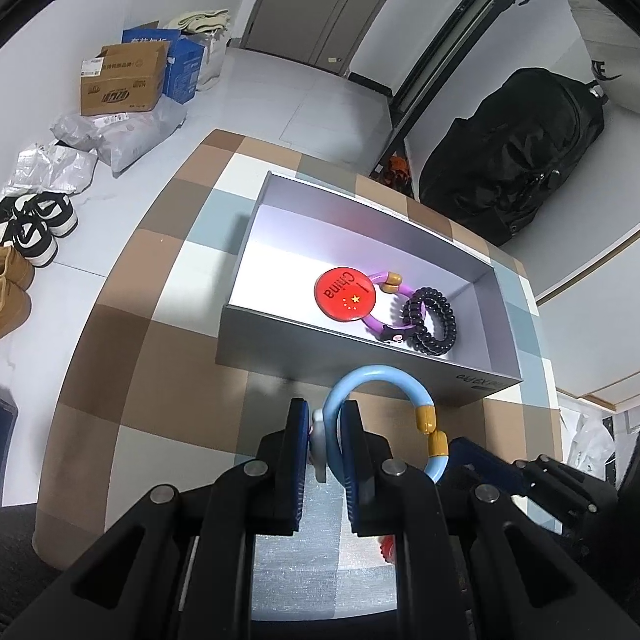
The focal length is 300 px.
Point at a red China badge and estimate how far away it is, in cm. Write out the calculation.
Pixel: (345, 295)
Edge pixels: (314, 294), (375, 294)
Apparent size = 375 - 314 = 61 px
Actual size: about 4.3 cm
Depth = focal length * actual size / apparent size = 300 * 4.3 / 61 = 21.1 cm
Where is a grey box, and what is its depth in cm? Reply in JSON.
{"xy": [323, 354], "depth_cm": 14.0}
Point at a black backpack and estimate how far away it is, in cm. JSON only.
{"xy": [514, 148], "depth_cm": 35.0}
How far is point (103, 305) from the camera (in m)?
0.145
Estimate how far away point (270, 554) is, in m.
0.127
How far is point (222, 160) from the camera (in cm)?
23.2
